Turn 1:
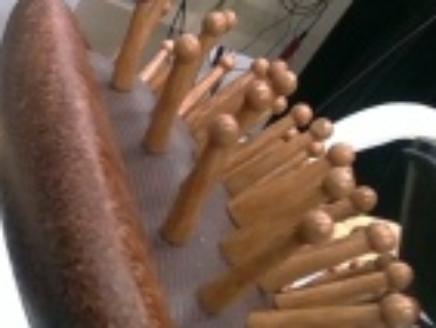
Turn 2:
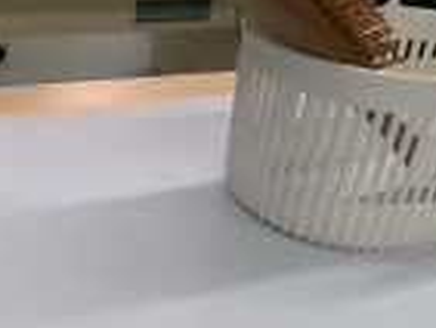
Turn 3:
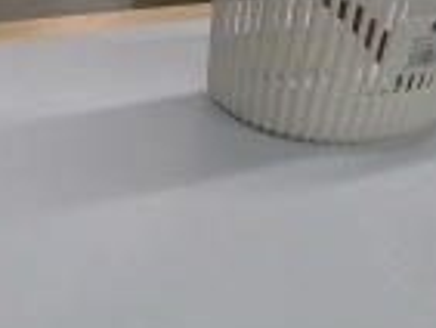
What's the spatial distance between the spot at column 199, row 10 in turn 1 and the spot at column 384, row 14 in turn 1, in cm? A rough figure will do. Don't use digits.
Forty-one centimetres
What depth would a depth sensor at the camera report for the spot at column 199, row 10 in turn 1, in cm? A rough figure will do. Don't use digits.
One hundred fifty-six centimetres
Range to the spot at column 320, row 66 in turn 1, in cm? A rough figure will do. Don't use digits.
One hundred forty-three centimetres
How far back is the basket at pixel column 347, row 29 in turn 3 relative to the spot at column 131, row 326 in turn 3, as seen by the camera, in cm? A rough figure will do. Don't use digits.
Ten centimetres
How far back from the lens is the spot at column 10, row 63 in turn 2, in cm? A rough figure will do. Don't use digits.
Two hundred eighteen centimetres
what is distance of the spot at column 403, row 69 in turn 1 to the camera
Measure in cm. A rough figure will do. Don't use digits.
One hundred thirty-nine centimetres
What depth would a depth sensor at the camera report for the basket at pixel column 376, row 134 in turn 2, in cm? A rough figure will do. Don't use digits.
Thirty-three centimetres
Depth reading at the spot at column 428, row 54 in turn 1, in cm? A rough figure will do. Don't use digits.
One hundred thirty-eight centimetres
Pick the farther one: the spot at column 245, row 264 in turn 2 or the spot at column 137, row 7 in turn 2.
The spot at column 137, row 7 in turn 2
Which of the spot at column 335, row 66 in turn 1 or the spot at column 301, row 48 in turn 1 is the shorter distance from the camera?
The spot at column 335, row 66 in turn 1
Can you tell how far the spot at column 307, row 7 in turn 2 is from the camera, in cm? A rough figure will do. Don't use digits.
Thirty centimetres
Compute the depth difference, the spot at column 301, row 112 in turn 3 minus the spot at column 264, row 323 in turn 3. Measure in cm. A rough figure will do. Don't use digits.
Twelve centimetres
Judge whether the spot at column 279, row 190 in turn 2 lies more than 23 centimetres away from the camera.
Yes
